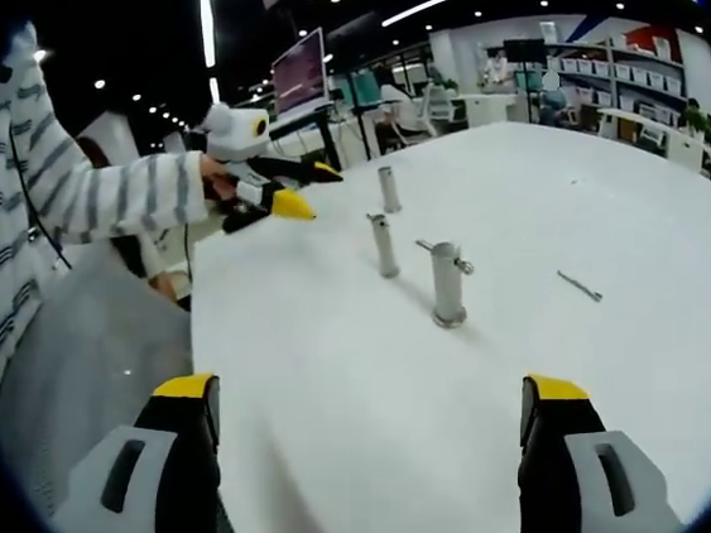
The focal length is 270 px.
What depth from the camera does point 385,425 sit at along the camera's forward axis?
0.14m

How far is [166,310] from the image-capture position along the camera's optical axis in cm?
27.4

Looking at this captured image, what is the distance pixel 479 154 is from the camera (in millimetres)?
524

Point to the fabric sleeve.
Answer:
(86, 200)

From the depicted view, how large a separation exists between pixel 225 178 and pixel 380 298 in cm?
24.9

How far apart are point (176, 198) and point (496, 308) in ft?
1.25

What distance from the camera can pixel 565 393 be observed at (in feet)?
0.23

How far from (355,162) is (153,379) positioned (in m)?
2.10

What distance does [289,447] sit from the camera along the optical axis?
0.14 meters

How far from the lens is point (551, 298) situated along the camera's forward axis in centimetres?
17.8

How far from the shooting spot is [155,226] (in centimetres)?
28.8

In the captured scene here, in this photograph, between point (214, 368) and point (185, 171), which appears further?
point (185, 171)

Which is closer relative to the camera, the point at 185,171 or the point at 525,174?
the point at 185,171

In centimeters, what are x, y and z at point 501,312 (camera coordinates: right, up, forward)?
(11.5, -3.7, 18.6)

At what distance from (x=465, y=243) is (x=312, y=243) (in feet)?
0.65

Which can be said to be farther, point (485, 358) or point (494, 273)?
point (494, 273)

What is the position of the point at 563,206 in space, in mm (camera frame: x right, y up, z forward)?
(284, 81, 278)

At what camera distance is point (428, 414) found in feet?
0.46
